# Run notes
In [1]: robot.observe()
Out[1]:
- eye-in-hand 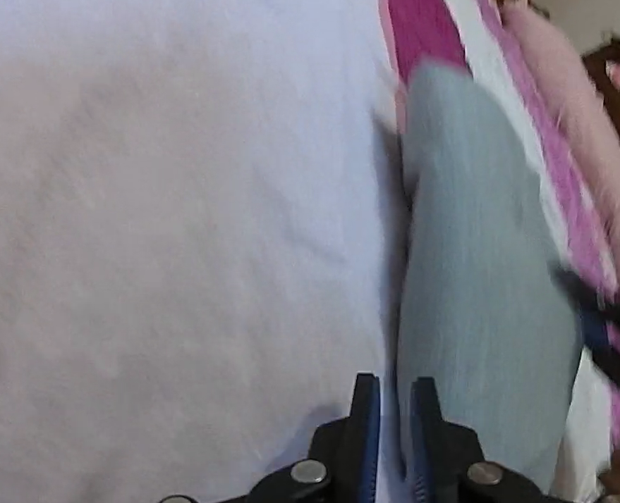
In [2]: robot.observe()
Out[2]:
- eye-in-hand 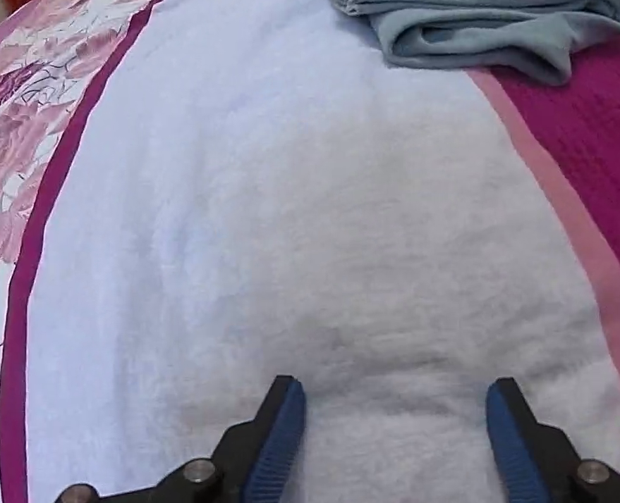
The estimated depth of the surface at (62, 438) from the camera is 4 inches.
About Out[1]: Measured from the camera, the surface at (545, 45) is 49 inches away.
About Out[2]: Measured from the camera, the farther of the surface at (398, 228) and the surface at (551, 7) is the surface at (551, 7).
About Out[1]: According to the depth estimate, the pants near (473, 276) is 7 inches from the camera.
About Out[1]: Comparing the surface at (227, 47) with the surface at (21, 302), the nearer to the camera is the surface at (21, 302).
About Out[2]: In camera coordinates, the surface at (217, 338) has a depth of 5 inches.
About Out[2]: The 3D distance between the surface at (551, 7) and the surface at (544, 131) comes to 4 inches.
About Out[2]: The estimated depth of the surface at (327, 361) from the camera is 4 inches.
